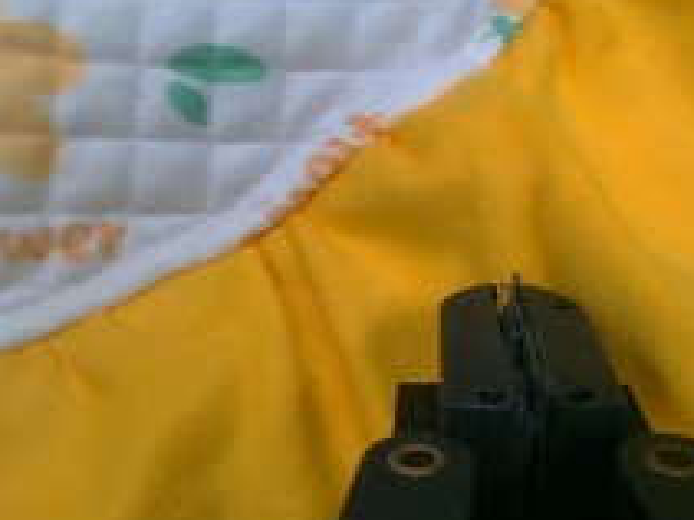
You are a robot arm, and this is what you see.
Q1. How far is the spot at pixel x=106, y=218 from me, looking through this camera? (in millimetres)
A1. 120

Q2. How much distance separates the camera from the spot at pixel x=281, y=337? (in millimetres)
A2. 108

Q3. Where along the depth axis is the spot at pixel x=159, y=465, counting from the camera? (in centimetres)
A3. 9.9

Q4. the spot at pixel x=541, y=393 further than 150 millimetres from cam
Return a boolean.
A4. False

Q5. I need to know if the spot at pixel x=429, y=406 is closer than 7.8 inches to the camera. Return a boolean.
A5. True

